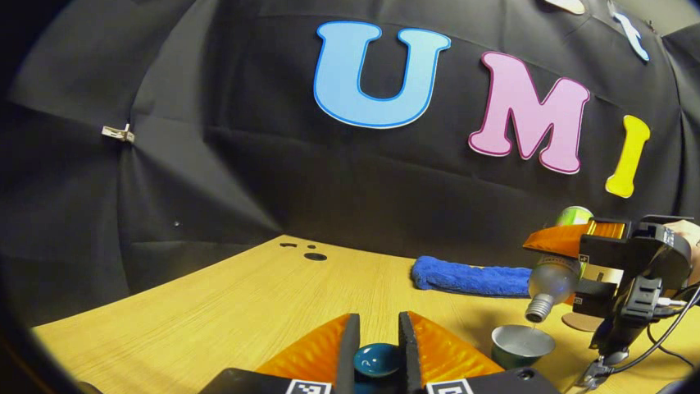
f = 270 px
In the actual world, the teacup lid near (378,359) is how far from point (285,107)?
67.1 cm
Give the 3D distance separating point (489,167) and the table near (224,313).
68.9 cm
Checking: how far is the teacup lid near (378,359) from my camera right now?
9.7 cm
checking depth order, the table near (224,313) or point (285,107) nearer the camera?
The table near (224,313)
